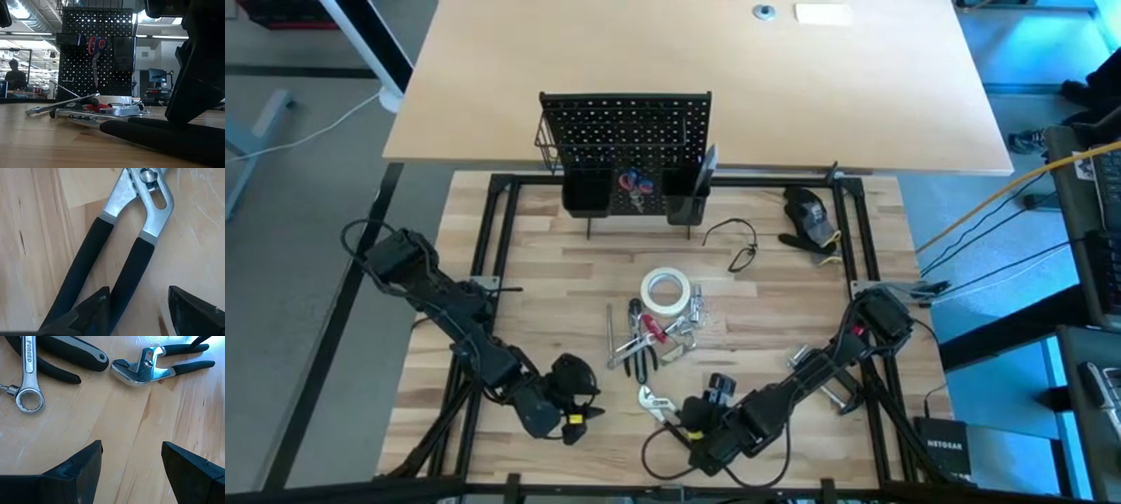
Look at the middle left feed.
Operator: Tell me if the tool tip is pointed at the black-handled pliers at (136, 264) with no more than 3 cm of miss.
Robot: Yes.
